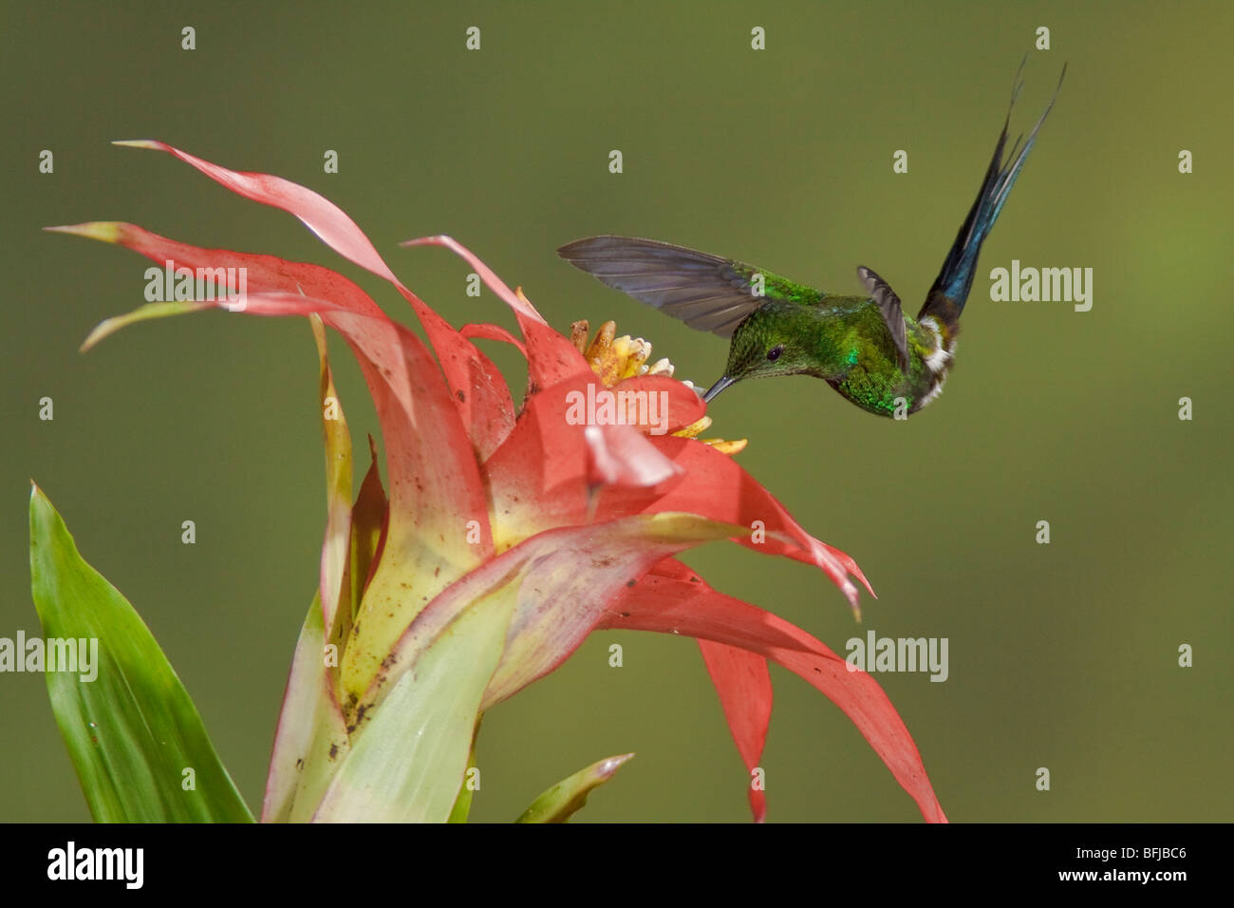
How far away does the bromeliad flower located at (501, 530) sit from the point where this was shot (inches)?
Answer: Estimated at 14.4 in.
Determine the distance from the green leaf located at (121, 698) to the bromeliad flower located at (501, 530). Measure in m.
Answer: Somewhere around 0.082 m.
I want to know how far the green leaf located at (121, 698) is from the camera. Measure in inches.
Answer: Somewhere near 14.8 in.
